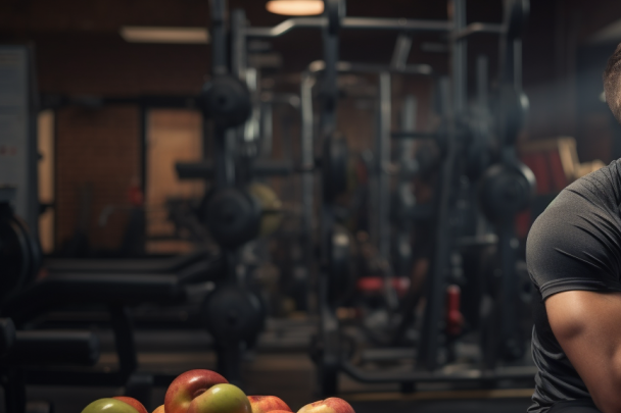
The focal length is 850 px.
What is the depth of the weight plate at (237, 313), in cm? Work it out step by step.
Opposite edges: (202, 313), (264, 313)
True span ≈ 27.8 cm
Apparent span = 264 - 202 = 62 px
Distance = focal length * true span / apparent span = 850 * 27.8 / 62 = 381.1 cm
